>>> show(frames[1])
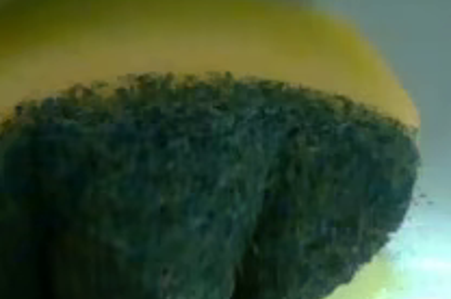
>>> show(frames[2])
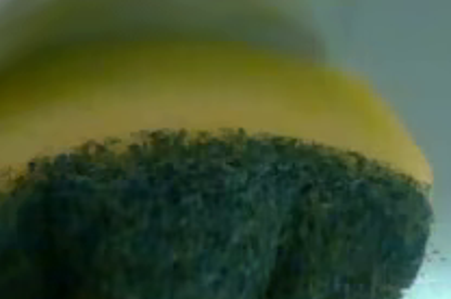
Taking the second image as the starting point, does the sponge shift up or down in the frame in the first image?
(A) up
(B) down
(A) up
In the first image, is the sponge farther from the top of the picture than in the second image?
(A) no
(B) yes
(A) no
